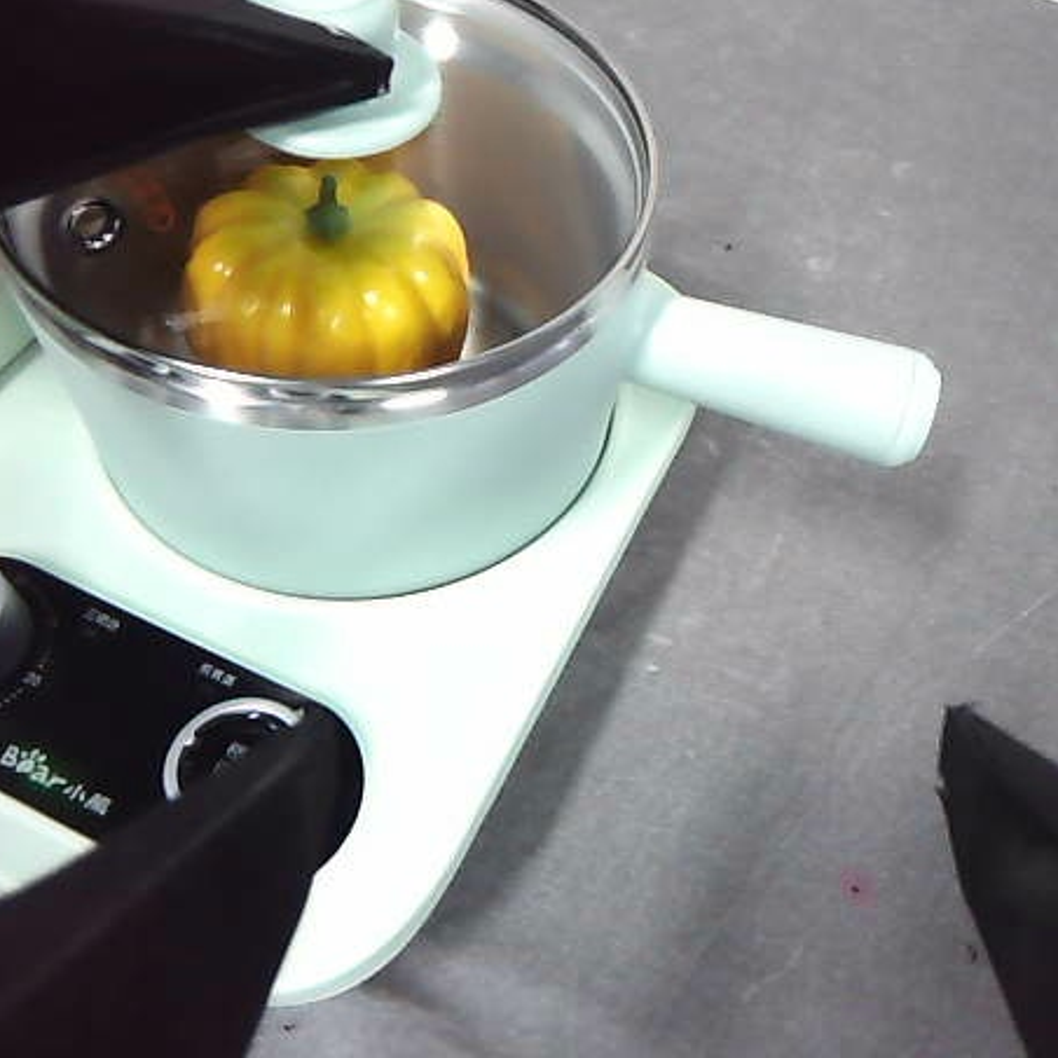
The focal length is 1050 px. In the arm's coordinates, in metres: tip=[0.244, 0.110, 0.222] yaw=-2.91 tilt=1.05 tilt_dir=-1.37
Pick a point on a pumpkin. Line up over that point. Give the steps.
Pumpkin: at (328, 286)
Going straight down, the gripper lands: below the picture
Error right in the picture ≈ -0.077 m
Error up in the picture ≈ 0.164 m
Picture right, in the arm's axes = (cos(yaw), sin(yaw)) = (cos(-2.91), sin(-2.91)) = (-0.973, -0.230)
Picture up, in the arm's axes = (-sin(yaw), cos(yaw)) = (0.230, -0.973)
Move = error right · picture right + error up · picture up = -0.077 · (-0.973, -0.230) + 0.164 · (0.230, -0.973) = (0.113, -0.142) m
Target = tip + move = (0.244, 0.110) + (0.113, -0.142) = (0.357, -0.032) m
Length of the move = √(0.113² + (-0.142)²) = 0.181 m
Lined up before the move (within 0.02 m)? 0.181 ≥ 0.02, so no
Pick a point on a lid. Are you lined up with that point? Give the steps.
Lid: at (537, 155)
Going straight down, the gripper lands: below the picture
Error right in the picture ≈ -0.025 m
Error up in the picture ≈ 0.206 m
Picture right, in the arm's axes = (cos(yaw), sin(yaw)) = (cos(-2.91), sin(-2.91)) = (-0.973, -0.230)
Picture up, in the arm's axes = (-sin(yaw), cos(yaw)) = (0.230, -0.973)
Move = error right · picture right + error up · picture up = -0.025 · (-0.973, -0.230) + 0.206 · (0.230, -0.973) = (0.072, -0.195) m
Target = tip + move = (0.244, 0.110) + (0.072, -0.195) = (0.316, -0.085) m
Length of the move = √(0.072² + (-0.195)²) = 0.208 m
Lined up (within 0.02 m)? 0.208 ≥ 0.02, so no
